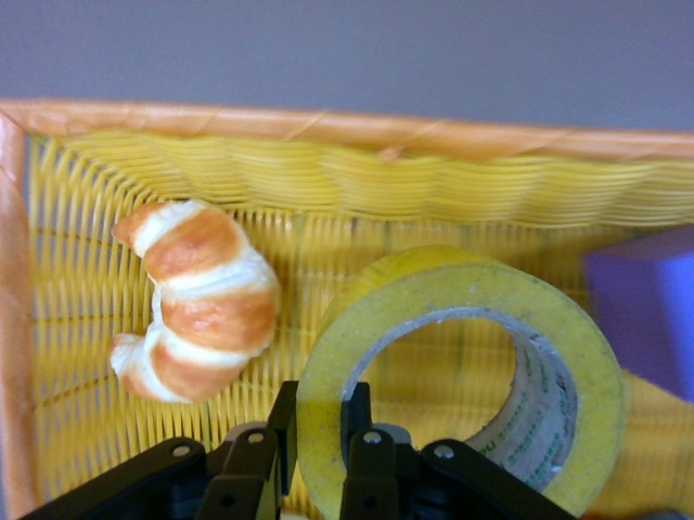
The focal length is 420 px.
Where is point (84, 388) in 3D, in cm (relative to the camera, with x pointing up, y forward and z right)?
(-6.1, 20.4, -13.0)

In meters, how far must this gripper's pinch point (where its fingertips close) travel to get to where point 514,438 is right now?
0.08

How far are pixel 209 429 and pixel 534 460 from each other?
172 millimetres

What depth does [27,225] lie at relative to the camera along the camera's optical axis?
6.89 inches

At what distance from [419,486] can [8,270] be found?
0.18 meters

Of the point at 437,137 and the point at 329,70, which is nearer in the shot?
the point at 437,137

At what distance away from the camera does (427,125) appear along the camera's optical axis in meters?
0.16

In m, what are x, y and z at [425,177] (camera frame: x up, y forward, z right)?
(0.038, 0.183, 0.033)

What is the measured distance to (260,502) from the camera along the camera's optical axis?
0.09 meters

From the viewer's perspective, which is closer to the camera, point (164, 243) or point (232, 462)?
point (232, 462)

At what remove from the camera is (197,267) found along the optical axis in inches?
7.16

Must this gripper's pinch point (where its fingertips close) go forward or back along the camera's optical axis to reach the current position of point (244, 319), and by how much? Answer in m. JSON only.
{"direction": "forward", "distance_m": 0.021}

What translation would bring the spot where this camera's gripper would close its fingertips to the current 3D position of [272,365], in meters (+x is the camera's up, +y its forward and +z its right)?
(0.006, 0.069, -0.033)

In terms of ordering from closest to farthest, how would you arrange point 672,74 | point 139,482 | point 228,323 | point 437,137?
point 139,482, point 437,137, point 228,323, point 672,74

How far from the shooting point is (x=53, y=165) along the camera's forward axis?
0.18m

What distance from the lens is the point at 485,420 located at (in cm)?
23.4

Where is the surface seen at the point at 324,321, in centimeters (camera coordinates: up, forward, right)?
(-2.1, 15.5, -0.9)

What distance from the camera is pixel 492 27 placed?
21.4 cm

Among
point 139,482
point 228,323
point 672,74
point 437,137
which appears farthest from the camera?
point 672,74

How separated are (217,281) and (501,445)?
0.14 metres

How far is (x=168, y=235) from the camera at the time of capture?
0.607ft

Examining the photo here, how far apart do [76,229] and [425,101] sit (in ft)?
0.60

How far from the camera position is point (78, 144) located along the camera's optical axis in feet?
0.58

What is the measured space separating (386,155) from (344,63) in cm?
7.9

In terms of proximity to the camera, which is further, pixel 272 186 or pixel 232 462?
pixel 272 186

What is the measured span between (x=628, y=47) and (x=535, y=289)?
0.556 ft

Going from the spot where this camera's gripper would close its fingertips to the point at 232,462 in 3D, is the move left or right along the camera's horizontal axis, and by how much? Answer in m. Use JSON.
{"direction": "left", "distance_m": 0.020}
